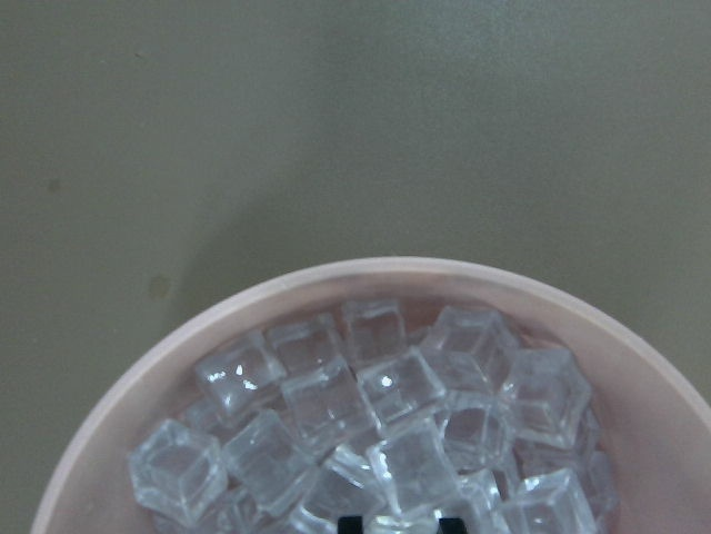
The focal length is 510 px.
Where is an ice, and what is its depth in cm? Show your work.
Location: (179, 477)
Edge pixels: (134, 450), (221, 492)
Size in the image = √((221 - 134)² + (492 - 450)²) = 97 px
Real size ≈ 3.1 cm
Distance from the camera = focal length × real size / size in the image = 510 × 3.1 / 97 = 16.3 cm
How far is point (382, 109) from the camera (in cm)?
23.2
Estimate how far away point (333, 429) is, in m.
0.171
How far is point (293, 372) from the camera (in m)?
0.176
